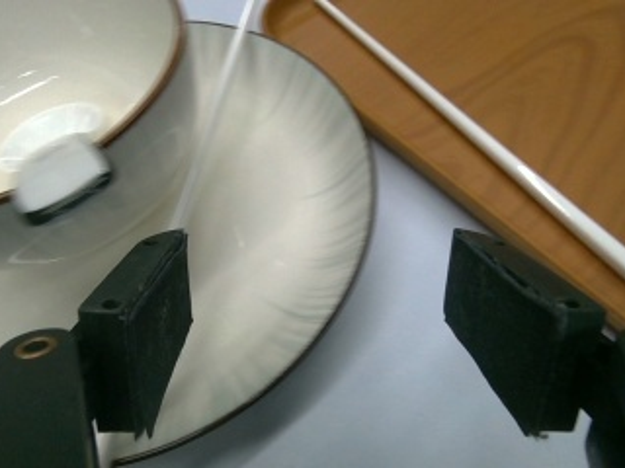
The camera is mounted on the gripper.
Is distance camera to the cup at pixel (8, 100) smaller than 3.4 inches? no
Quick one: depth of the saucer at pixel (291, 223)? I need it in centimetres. 16.2 centimetres
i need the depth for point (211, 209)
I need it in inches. 6.6 inches
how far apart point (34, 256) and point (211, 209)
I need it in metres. 0.069 metres
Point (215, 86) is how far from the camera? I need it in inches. 7.5 inches
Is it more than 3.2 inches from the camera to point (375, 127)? yes
